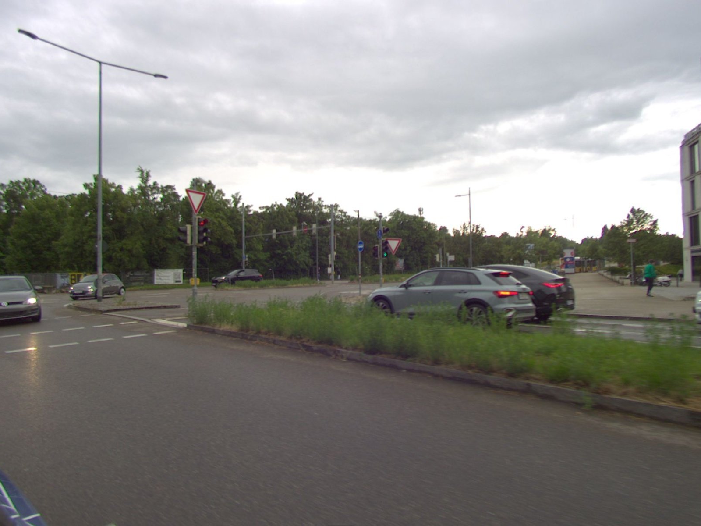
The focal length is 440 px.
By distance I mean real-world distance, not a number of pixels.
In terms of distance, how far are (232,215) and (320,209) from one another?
19297 millimetres

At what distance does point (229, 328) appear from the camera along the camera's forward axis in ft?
32.0

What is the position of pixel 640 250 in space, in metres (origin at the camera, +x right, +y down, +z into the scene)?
(24.99, -1.00, 38.14)

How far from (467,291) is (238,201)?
184 ft

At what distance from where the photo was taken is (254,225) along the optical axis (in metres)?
60.2

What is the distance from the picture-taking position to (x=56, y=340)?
31.6 feet

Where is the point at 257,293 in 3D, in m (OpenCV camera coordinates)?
(-6.60, 2.11, 30.81)

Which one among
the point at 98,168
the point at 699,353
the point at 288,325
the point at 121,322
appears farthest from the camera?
the point at 98,168

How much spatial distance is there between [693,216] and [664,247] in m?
18.7

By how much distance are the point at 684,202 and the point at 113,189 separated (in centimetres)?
6633

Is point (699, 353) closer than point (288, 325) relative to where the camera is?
Yes

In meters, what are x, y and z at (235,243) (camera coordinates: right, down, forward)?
(-15.36, -2.62, 57.98)

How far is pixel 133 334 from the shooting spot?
10.3 metres

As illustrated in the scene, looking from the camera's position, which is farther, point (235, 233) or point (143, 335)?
point (235, 233)

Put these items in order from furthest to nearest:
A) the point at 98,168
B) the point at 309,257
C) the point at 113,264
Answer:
the point at 309,257, the point at 113,264, the point at 98,168

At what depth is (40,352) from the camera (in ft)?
26.1

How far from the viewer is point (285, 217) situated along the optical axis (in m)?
66.4

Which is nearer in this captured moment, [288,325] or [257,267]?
[288,325]

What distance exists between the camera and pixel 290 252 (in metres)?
62.2

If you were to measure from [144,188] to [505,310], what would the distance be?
49.7 meters

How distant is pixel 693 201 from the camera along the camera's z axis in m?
50.7

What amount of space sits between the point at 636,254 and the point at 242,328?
130ft

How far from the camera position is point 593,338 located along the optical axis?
661 centimetres
